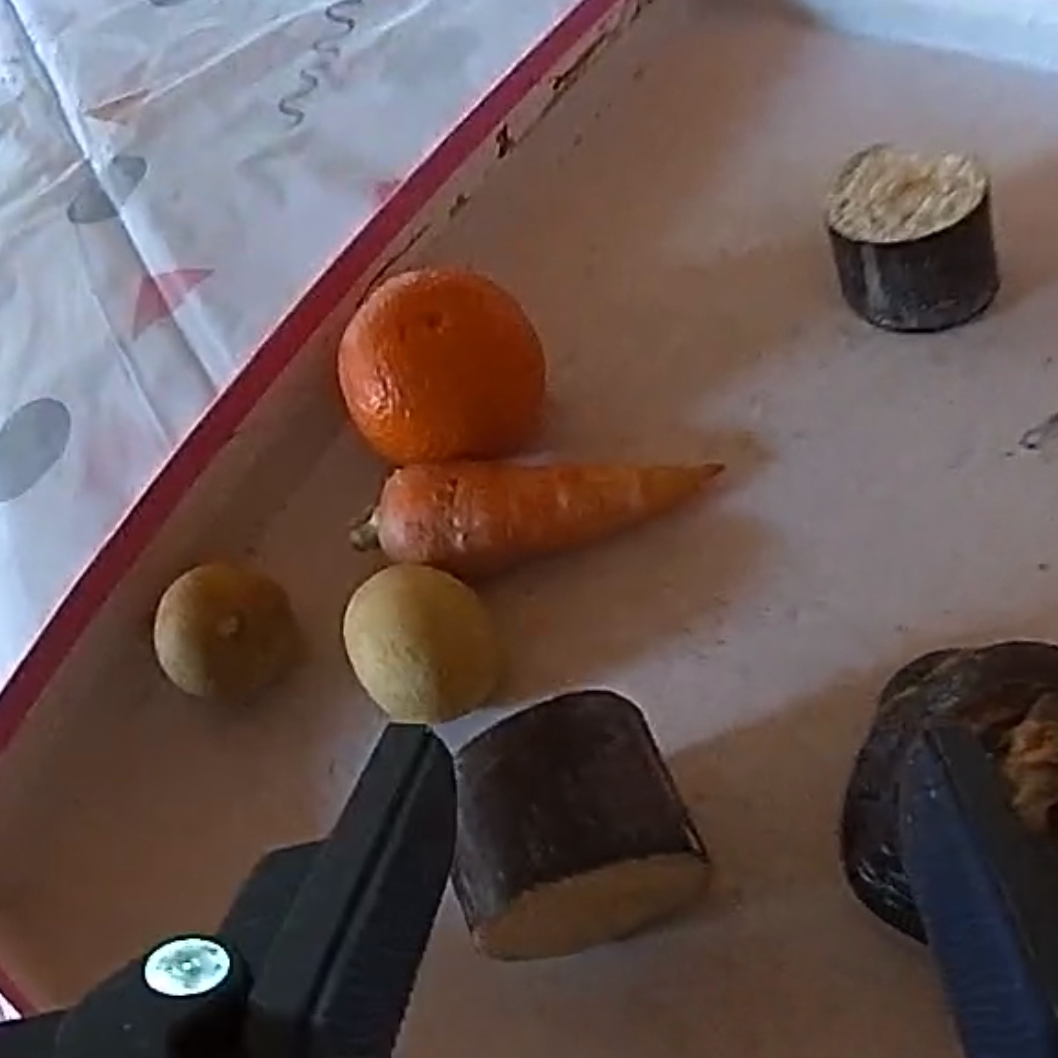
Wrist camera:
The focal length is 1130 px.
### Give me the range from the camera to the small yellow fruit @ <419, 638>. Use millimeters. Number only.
179

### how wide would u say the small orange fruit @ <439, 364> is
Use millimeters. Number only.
39

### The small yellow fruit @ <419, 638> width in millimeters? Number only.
25

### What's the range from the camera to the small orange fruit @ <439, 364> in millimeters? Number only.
200

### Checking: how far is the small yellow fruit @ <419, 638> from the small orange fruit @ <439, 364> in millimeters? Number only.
50

